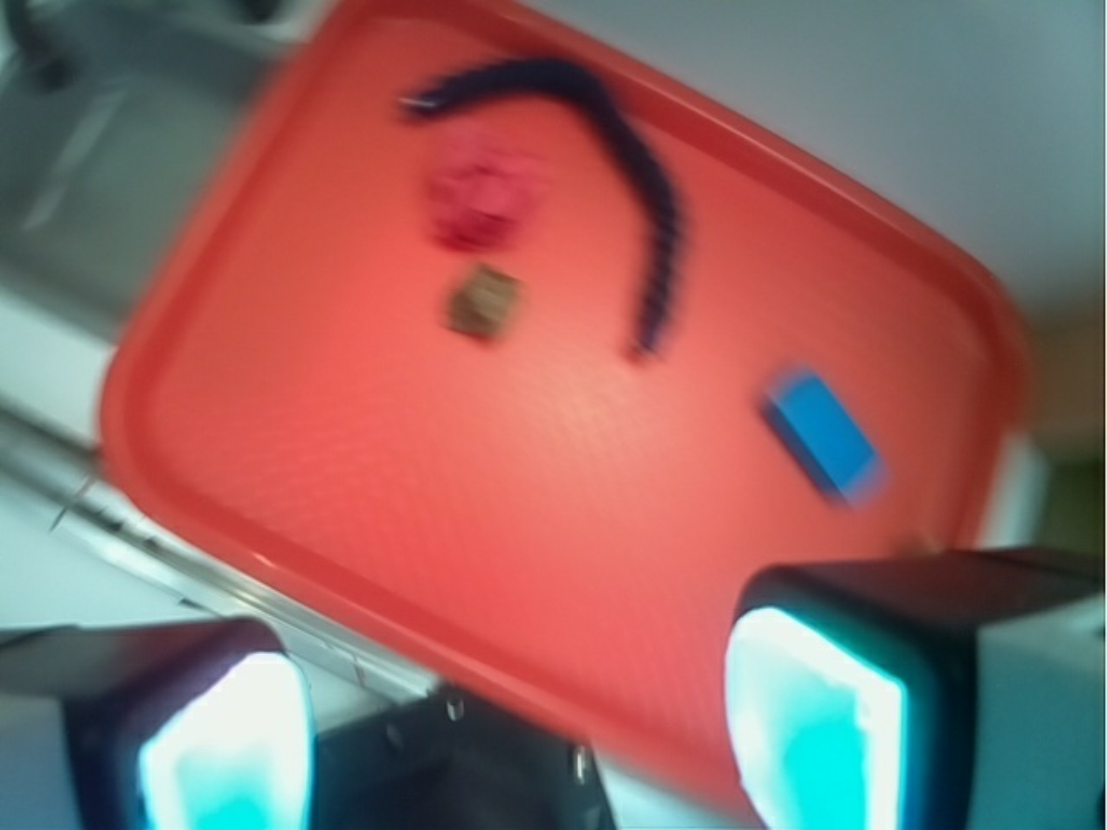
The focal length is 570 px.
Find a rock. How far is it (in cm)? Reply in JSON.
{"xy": [483, 301], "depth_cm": 25.4}
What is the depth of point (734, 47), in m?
0.27
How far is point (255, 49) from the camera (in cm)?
25.5
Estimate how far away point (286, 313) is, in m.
0.25
